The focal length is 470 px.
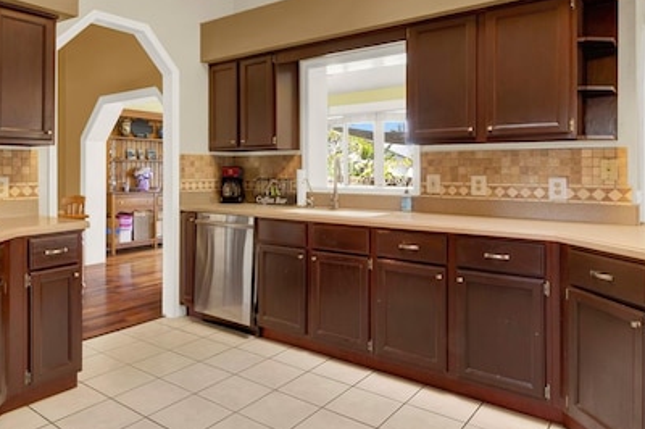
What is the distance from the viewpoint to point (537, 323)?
2.53 m

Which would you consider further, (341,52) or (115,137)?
(115,137)

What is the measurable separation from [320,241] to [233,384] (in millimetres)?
1029

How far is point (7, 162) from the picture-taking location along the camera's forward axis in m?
2.85

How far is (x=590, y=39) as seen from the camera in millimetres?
2645

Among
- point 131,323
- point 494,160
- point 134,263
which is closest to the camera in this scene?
point 494,160

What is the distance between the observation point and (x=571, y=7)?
2.61 metres

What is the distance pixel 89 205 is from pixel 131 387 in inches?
154

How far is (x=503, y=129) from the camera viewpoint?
2.87 metres

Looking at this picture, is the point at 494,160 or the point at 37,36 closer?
the point at 37,36

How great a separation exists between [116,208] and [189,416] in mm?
4881

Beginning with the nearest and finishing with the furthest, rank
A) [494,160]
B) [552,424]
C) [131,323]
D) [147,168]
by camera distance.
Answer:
[552,424], [494,160], [131,323], [147,168]

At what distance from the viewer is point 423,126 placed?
3.12m

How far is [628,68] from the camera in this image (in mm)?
2743

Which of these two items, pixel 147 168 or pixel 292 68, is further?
pixel 147 168

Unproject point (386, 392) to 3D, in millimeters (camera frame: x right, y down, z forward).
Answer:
(343, 995, 2852)

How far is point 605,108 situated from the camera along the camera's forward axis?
2817mm

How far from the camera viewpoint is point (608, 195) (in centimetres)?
287

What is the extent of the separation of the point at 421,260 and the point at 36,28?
8.82 feet

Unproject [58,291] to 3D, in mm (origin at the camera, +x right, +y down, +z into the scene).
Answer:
(-1480, 425, 2556)

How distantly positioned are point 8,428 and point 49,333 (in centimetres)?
47

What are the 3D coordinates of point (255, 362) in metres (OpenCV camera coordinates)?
(-0.46, 0.96, 3.20)

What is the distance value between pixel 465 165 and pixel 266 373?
189 centimetres
